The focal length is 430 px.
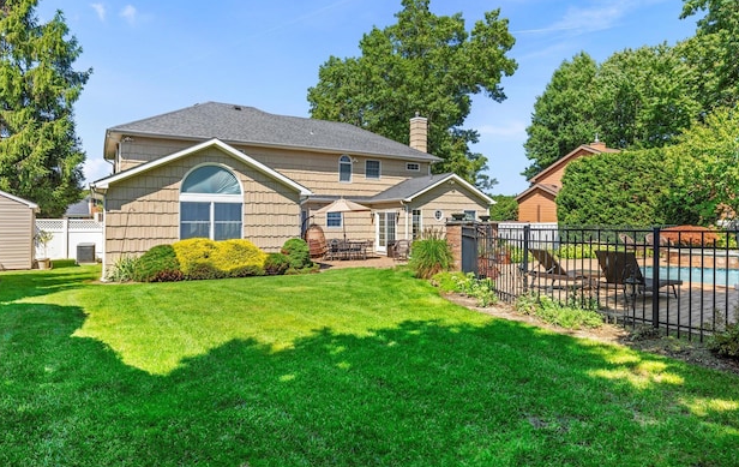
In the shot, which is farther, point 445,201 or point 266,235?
point 445,201

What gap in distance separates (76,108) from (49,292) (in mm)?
20093

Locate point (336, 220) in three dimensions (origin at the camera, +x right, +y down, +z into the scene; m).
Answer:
(-1.63, -0.66, 21.28)

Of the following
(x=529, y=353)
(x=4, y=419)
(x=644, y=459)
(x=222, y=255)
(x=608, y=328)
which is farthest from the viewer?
(x=222, y=255)

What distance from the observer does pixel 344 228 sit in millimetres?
21424

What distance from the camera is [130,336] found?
605 cm

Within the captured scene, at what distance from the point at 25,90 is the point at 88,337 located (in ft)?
82.0

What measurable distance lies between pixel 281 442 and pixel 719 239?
17.2m

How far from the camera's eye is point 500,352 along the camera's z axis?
5201 mm

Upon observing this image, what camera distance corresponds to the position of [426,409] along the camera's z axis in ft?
12.0

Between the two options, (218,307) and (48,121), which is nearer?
(218,307)

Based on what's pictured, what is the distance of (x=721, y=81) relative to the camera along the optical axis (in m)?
20.7

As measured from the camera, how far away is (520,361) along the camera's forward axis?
483cm

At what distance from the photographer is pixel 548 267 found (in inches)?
364

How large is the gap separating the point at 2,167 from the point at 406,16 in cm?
2934

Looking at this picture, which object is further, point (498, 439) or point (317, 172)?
point (317, 172)

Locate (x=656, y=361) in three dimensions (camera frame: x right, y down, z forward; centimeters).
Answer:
(319, 143, 478)

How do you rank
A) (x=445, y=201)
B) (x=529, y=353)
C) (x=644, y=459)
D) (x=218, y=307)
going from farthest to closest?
1. (x=445, y=201)
2. (x=218, y=307)
3. (x=529, y=353)
4. (x=644, y=459)

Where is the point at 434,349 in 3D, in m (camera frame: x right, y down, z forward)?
(0.81, 1.43, 5.31)

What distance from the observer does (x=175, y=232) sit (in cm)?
1375

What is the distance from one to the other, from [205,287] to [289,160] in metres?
11.2

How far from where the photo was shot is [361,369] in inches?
183

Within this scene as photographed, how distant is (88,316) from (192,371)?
401cm
